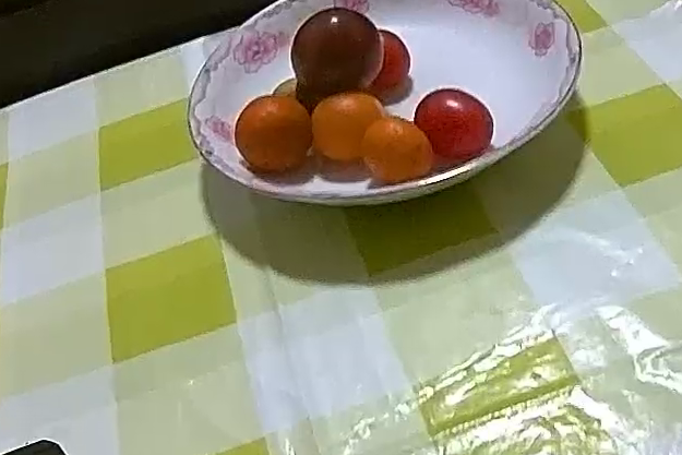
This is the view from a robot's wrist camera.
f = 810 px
1. Is the red tomato small enough across to fit a 4.3cm opening? Format: JSON
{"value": true}
2. Range to the red tomato in cm? Format: JSON
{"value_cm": 32.8}
3. What's the depth to the dark red plum in cm? Format: JSON
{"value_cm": 33.7}
